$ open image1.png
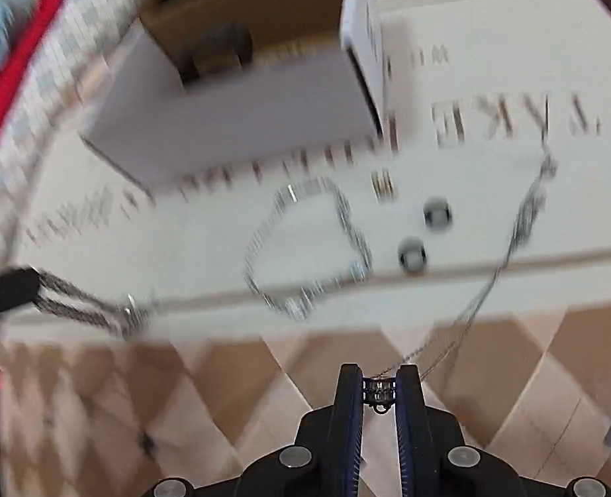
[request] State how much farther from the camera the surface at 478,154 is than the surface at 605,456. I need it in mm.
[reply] ~77 mm
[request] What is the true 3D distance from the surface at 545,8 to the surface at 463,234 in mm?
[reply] ~200 mm
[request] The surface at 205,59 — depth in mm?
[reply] ~255 mm
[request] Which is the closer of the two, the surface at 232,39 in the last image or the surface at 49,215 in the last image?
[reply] The surface at 232,39 in the last image
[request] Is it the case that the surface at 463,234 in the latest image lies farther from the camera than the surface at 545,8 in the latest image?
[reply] Nope
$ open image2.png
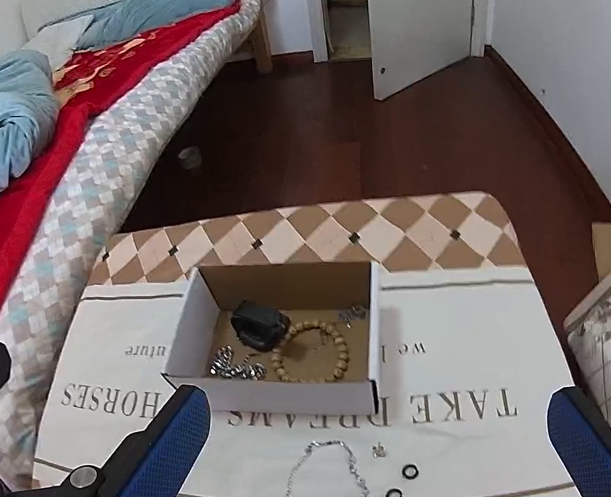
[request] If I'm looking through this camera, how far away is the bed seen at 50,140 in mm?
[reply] ~770 mm
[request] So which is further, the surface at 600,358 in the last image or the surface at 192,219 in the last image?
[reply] The surface at 192,219 in the last image
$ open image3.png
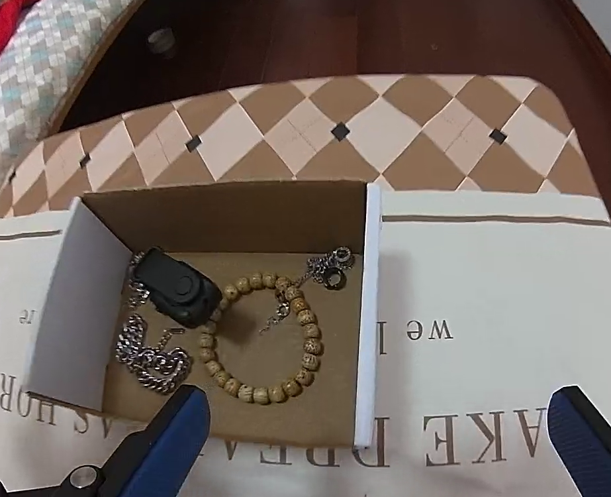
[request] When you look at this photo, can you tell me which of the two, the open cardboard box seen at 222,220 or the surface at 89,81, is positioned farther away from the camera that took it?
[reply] The surface at 89,81
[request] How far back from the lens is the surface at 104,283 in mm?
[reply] ~247 mm
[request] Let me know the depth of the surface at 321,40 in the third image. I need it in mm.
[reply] ~1090 mm
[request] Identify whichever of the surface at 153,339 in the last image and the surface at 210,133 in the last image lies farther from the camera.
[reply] The surface at 210,133 in the last image
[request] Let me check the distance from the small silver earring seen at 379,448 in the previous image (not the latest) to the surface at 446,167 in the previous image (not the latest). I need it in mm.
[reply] ~1141 mm
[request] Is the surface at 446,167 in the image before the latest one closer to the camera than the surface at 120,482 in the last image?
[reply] Nope
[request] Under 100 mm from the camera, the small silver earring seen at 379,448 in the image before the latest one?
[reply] Nope
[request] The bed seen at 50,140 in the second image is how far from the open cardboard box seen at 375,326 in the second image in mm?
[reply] ~842 mm
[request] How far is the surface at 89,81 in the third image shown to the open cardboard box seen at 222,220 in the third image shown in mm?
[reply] ~1373 mm
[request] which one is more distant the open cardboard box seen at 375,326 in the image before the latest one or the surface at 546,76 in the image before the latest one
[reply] The surface at 546,76 in the image before the latest one
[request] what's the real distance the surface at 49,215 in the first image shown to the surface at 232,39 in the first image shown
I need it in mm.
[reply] ~251 mm
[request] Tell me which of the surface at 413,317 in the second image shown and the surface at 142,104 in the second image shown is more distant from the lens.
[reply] The surface at 142,104 in the second image shown
